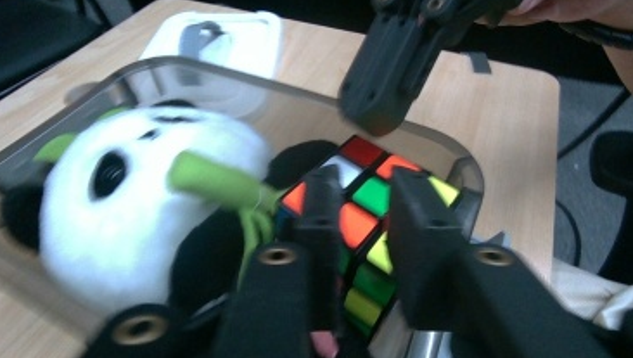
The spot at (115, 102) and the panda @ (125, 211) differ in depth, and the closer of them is the panda @ (125, 211).
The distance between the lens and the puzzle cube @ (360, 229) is 135 mm.
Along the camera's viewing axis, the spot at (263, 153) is 239 mm out.
